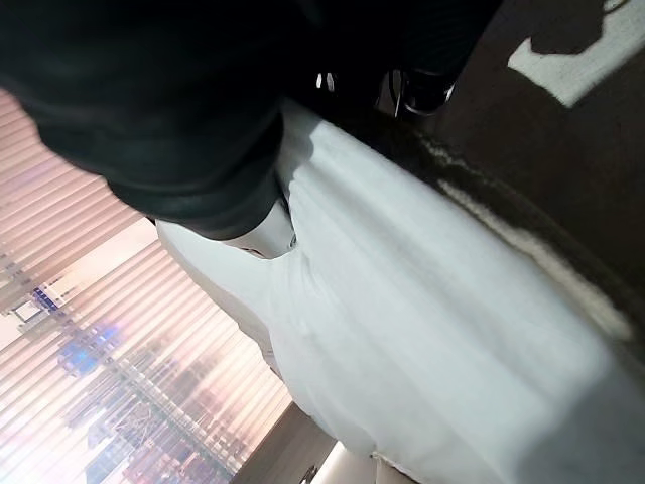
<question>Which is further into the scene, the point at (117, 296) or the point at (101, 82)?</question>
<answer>The point at (117, 296)</answer>
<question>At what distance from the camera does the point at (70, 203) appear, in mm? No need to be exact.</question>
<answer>About 1098 mm</answer>
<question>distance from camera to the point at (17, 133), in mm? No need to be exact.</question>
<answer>About 1033 mm</answer>
